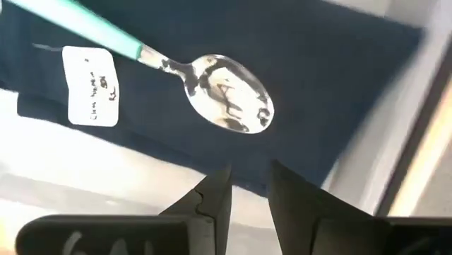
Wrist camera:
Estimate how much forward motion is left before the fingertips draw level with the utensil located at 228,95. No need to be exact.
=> Something like 4 cm.
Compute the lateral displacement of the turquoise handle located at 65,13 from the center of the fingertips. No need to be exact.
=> From here, 10 cm left.
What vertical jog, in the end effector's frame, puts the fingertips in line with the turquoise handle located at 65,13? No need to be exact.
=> The gripper should go 7 cm up.
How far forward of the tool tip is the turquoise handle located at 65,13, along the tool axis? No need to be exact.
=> Still 5 cm.
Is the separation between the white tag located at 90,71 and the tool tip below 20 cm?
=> Yes
